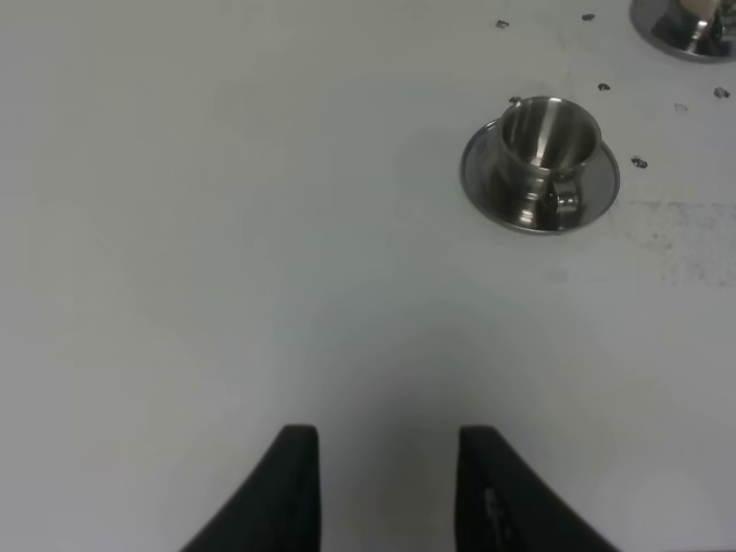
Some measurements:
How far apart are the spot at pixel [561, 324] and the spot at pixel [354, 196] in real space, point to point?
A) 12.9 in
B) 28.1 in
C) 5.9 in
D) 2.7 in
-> C
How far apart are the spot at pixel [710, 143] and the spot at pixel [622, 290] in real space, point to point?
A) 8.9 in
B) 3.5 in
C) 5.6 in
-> C
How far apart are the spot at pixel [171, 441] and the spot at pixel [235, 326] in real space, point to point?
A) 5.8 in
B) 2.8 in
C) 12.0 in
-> B
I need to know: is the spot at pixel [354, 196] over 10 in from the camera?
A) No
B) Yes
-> B
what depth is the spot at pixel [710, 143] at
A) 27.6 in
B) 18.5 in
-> B
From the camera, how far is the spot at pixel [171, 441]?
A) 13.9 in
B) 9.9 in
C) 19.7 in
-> A
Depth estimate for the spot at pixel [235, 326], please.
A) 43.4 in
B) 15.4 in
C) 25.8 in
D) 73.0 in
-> B
